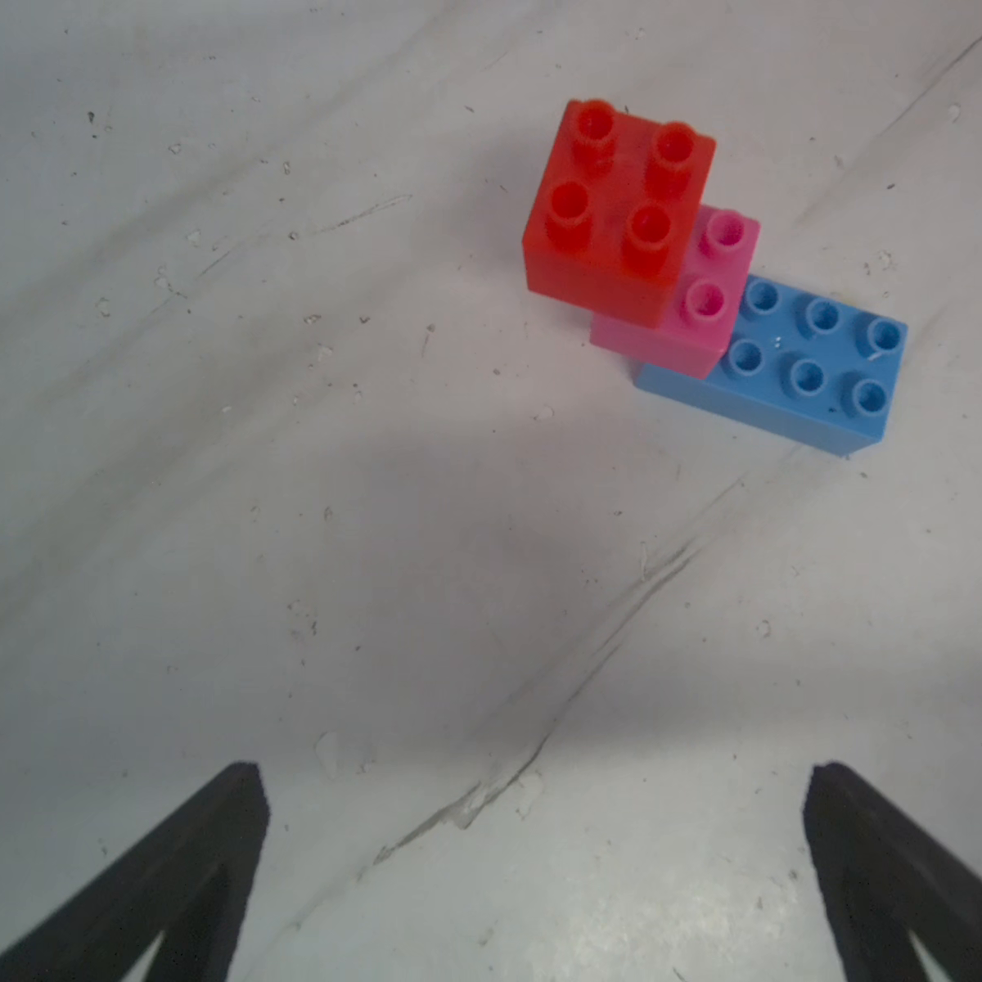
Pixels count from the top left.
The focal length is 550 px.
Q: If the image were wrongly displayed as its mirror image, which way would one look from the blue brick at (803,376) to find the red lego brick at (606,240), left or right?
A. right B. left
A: A.
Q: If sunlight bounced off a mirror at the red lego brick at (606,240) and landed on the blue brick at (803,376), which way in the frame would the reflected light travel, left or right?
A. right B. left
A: A.
